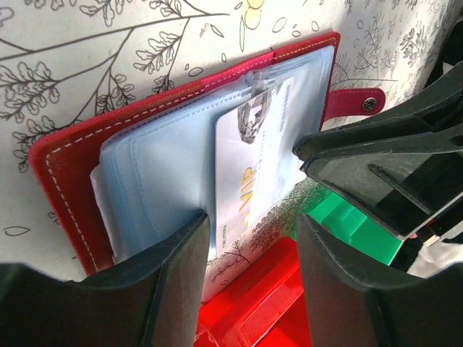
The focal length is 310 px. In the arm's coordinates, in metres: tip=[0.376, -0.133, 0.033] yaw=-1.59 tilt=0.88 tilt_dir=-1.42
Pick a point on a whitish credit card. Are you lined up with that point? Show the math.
Whitish credit card: pixel (253, 173)
Spot straight below the gripper: (234, 203)
Gap right in the picture ≈ 0.016 m
Gap up in the picture ≈ 0.009 m
Picture right, in the arm's axes = (cos(yaw), sin(yaw)) = (cos(-1.59), sin(-1.59)) = (-0.019, -1.000)
Picture up, in the arm's axes = (-sin(yaw), cos(yaw)) = (1.000, -0.019)
Move = gap right × picture right + gap up × picture up = 0.016 × (-0.019, -1.000) + 0.009 × (1.000, -0.019) = (0.009, -0.016) m
Goal = tip + move = (0.376, -0.133) + (0.009, -0.016) = (0.385, -0.149) m
Length of the move = √(0.009² + (-0.016)²) = 0.018 m
Lined up (within 0.02 m)? 0.018 < 0.02, so yes
